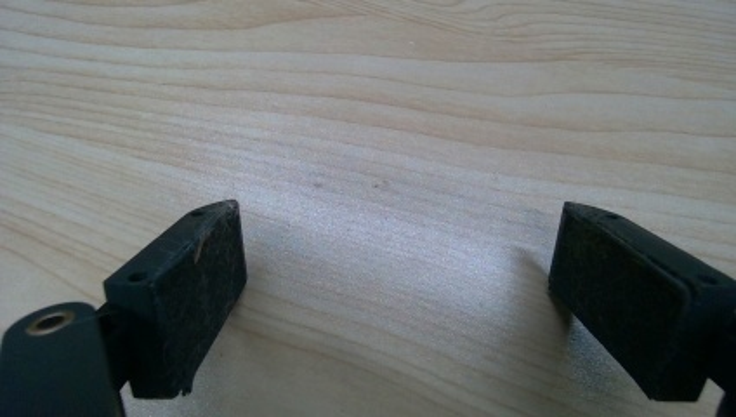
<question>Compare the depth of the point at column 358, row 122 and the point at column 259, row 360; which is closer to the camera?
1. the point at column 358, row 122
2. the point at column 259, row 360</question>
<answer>2.</answer>
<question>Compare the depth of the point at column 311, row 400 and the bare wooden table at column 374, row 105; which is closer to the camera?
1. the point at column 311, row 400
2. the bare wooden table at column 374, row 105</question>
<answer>1.</answer>
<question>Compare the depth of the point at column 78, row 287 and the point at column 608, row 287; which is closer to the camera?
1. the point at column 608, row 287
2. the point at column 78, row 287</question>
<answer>1.</answer>
